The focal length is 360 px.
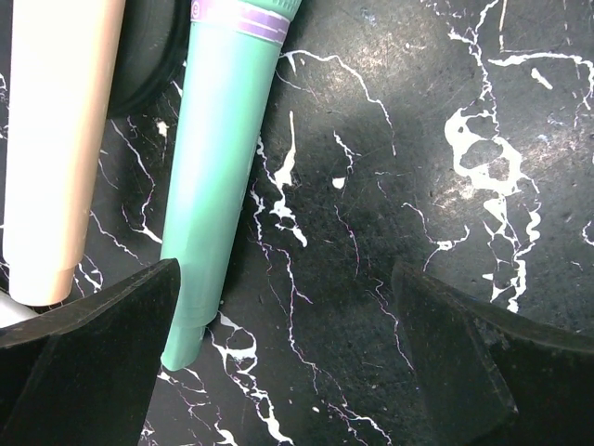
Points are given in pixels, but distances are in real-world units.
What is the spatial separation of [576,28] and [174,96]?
170 millimetres

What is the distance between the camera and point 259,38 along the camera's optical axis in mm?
129

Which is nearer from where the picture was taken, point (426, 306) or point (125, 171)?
point (426, 306)

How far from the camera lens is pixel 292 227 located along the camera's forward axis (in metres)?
0.18

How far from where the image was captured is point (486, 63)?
146mm

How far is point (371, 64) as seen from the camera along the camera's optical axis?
154mm

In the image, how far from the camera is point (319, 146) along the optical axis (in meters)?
0.17

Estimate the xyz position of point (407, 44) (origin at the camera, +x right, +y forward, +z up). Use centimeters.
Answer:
(4.9, 14.9, 7.5)

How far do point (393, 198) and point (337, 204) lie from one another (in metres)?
0.03

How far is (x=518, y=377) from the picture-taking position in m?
0.07

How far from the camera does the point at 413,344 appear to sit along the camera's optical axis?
0.13 m

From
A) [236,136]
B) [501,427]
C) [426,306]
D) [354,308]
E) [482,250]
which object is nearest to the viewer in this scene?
[501,427]

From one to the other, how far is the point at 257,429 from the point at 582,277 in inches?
7.62

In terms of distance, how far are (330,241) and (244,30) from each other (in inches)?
3.92

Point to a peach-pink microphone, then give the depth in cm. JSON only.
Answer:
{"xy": [56, 140], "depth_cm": 14.0}

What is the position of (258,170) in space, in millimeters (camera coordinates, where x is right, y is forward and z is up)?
(-15, 176, 27)

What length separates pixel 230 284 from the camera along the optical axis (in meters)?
0.20

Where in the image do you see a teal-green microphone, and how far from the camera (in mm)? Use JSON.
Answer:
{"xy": [218, 158], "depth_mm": 146}

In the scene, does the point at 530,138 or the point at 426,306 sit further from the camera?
the point at 530,138
